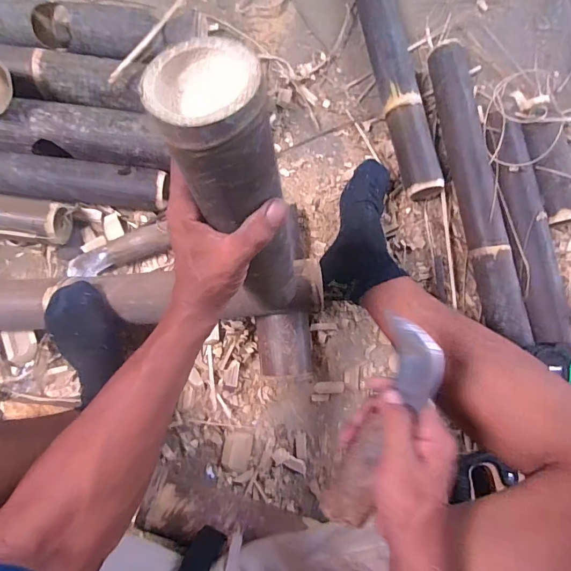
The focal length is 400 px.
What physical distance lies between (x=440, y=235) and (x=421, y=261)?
0.055m

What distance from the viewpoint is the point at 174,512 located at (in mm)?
535

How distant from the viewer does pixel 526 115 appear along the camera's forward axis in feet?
2.155

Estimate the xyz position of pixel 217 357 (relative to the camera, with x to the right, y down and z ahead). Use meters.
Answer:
(-0.107, 0.114, 0.631)

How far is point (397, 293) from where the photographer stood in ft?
1.703

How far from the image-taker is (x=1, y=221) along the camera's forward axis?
0.593m

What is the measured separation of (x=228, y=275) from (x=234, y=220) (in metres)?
0.047

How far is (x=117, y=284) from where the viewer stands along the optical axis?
1.836 ft

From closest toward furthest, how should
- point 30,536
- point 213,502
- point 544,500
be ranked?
point 30,536, point 544,500, point 213,502

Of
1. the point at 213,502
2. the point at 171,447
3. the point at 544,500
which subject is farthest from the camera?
the point at 171,447

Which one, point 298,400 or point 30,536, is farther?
point 298,400

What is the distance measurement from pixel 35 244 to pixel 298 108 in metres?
0.496

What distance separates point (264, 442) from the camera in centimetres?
62.2

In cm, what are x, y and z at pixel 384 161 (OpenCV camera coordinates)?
(17.4, -21.8, 70.4)

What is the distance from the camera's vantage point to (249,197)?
0.282 m

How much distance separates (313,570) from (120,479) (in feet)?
0.747

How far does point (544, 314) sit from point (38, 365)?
78.0 centimetres

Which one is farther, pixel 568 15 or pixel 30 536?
pixel 568 15

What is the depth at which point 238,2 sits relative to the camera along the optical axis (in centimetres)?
72.7

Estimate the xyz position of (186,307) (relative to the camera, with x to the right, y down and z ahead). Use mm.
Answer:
(-84, 19, 341)

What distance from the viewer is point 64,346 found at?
539 millimetres

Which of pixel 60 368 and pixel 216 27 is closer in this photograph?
pixel 60 368

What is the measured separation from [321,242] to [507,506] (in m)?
0.441
